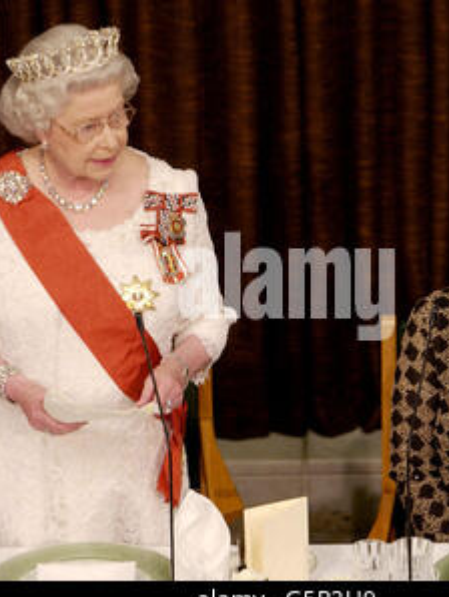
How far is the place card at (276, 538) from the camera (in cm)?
1239.8
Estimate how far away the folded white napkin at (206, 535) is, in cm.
1236.8
